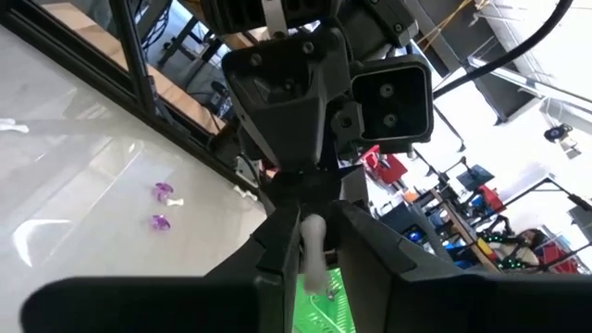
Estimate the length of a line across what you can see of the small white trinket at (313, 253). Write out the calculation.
Actual size ≈ 2.7 cm
Edge pixels: (312, 214), (316, 294)
Size in pixels = sqrt((316 - 312)^2 + (294 - 214)^2) = 80 px
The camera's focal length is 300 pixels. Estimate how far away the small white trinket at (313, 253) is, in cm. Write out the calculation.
Distance = focal length * actual size / size in pixels = 300 * 2.7 / 80 = 10.1 cm
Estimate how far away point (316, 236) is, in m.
0.102
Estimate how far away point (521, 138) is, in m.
4.168
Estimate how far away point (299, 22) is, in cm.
15.4
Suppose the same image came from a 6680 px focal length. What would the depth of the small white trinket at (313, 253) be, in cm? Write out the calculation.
Distance = focal length * actual size / size in pixels = 6680 * 2.7 / 80 = 225.4 cm
